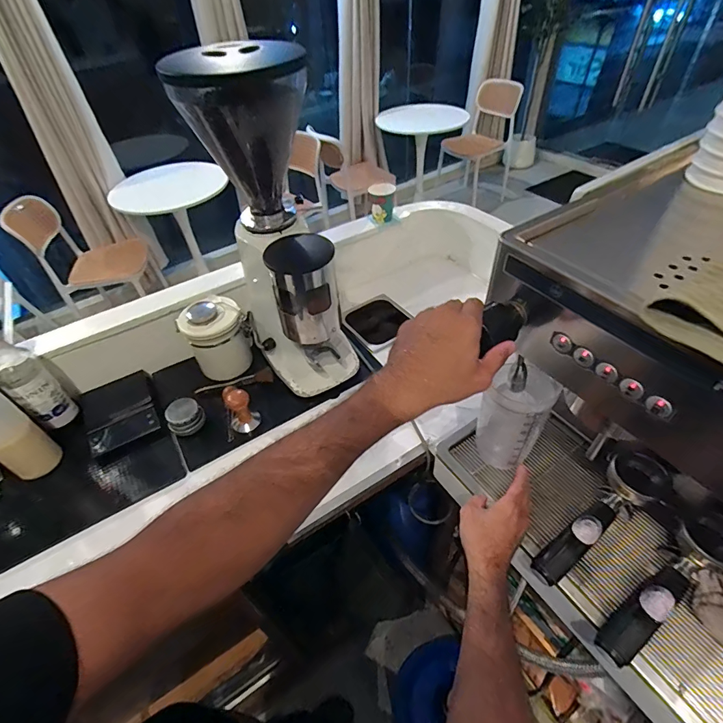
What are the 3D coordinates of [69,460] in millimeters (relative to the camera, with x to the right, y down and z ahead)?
(-538, 182, 753)

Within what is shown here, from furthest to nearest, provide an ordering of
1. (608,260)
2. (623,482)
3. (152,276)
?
(152,276) > (608,260) > (623,482)

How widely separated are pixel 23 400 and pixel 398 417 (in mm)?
708

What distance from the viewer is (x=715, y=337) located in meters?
0.289

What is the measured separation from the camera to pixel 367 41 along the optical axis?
207.4cm

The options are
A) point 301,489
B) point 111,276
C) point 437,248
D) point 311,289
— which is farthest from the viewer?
point 111,276

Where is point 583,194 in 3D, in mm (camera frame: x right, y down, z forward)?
(255, -192, 470)

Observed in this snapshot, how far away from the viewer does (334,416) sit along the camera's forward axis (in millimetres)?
343

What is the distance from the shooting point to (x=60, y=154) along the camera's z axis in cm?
189.2

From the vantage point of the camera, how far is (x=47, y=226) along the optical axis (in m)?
1.612

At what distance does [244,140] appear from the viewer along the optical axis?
62.9 cm

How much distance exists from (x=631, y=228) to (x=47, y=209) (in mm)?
1878

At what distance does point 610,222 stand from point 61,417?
0.974 metres

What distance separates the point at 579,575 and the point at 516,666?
0.697 feet

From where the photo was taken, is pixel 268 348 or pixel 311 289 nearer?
pixel 311 289

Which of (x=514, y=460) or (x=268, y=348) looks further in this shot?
(x=268, y=348)

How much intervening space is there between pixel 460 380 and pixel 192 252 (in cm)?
218.3

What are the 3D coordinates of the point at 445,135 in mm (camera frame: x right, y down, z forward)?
(531, -1426, 2576)

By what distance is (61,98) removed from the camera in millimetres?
1869

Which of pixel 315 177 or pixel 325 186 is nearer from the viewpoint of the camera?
pixel 315 177

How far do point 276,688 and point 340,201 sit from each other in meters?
2.411

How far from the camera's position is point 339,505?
0.703 metres

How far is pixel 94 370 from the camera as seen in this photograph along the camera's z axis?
81.1 centimetres
